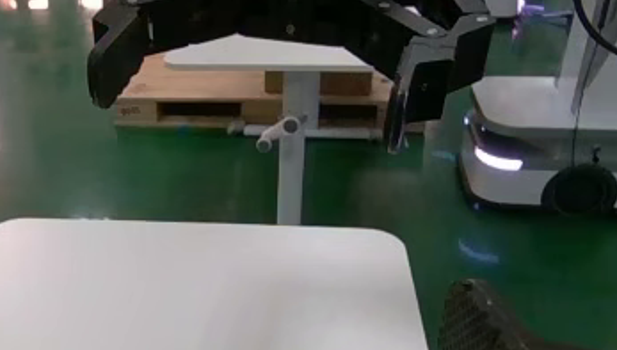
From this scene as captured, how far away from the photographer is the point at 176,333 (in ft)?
2.798

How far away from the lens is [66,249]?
3.143 ft

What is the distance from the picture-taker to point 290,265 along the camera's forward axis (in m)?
1.012

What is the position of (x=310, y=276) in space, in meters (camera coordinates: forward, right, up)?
(0.997, 0.000, -0.129)

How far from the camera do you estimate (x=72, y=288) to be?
891 millimetres

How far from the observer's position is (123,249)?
3.214 ft

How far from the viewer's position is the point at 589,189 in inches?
108.58

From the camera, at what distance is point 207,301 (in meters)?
0.915

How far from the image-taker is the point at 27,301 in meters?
0.854

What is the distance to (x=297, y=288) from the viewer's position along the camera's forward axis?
3.188 feet
